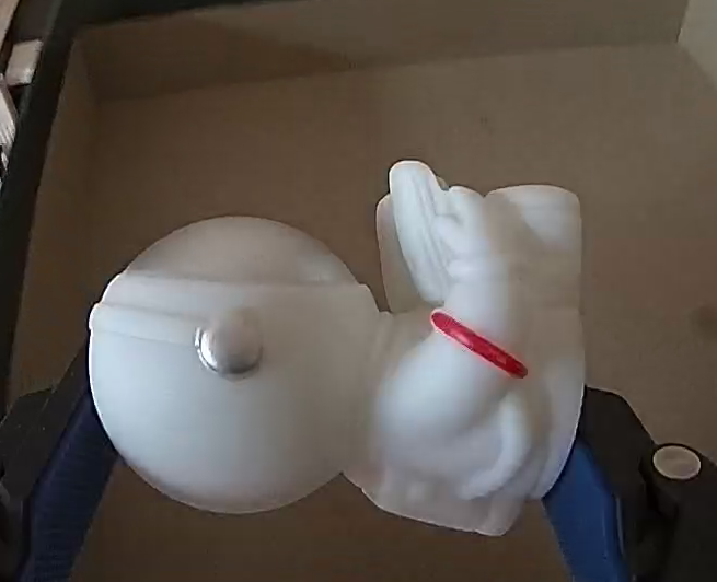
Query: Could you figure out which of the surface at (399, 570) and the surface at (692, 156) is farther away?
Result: The surface at (692, 156)
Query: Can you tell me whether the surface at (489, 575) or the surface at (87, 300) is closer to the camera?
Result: The surface at (489, 575)
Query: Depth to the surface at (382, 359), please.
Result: ~0.079 metres
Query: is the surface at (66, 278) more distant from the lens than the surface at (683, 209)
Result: No
